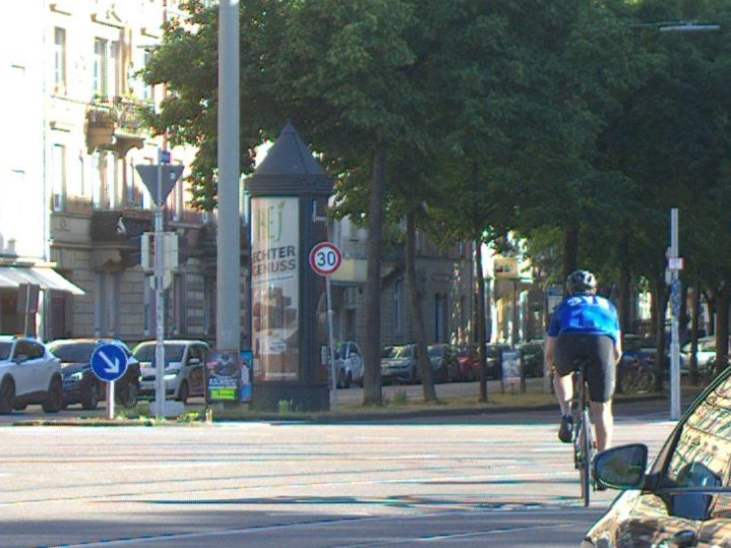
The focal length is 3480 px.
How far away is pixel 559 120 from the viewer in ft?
230

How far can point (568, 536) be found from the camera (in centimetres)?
2158

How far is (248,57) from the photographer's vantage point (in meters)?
68.2

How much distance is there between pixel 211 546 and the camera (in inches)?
809

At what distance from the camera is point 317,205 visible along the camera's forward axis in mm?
65107

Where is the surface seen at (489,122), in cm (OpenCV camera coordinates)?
(243, -295, 6871)

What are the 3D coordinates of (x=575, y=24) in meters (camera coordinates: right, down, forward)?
(4.19, -4.93, 69.77)

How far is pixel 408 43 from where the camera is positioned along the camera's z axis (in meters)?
66.5

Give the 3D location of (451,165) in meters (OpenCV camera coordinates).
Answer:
(1.86, -2.32, 74.80)

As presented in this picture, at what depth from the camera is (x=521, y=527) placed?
22.5m

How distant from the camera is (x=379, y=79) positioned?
67.7 metres

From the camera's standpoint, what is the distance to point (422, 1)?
217ft
